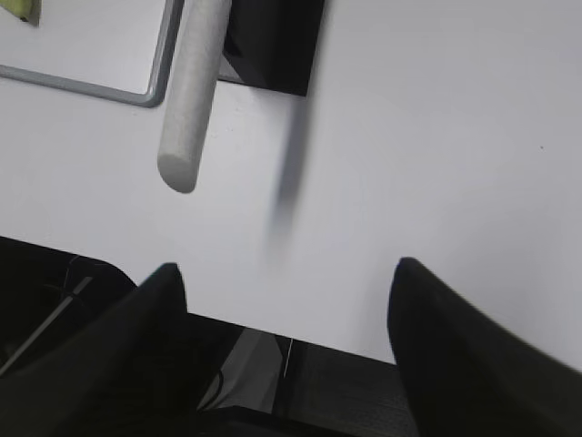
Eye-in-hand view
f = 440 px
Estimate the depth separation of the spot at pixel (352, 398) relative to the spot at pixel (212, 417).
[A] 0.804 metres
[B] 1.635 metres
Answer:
[A]
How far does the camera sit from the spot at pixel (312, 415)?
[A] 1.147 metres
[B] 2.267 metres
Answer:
[A]
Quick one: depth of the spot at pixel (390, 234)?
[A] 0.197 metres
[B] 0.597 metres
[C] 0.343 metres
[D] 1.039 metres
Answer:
[C]
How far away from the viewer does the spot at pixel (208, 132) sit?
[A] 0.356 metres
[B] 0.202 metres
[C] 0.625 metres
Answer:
[A]
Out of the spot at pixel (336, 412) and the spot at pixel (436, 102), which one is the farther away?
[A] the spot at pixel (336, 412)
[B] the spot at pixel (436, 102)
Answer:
[A]
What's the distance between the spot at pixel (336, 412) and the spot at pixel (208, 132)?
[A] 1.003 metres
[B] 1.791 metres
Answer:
[A]
